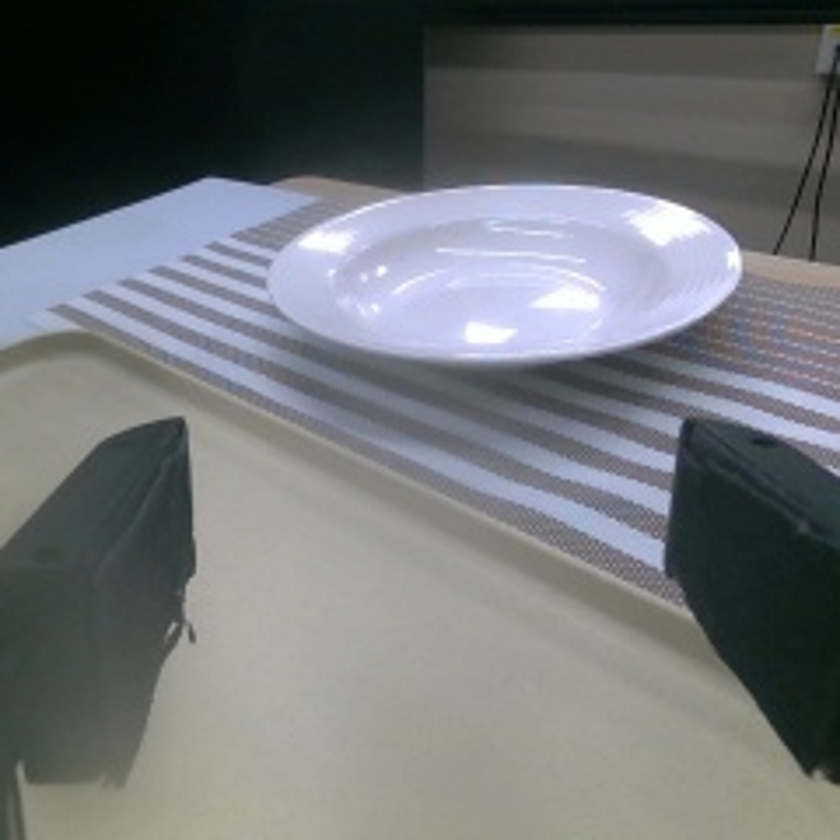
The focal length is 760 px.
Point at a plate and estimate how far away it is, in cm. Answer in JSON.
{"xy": [481, 274], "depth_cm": 40.1}
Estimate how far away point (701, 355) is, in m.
0.33
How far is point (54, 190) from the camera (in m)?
0.92
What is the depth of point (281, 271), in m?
0.36
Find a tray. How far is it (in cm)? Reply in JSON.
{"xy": [432, 687], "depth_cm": 19.1}
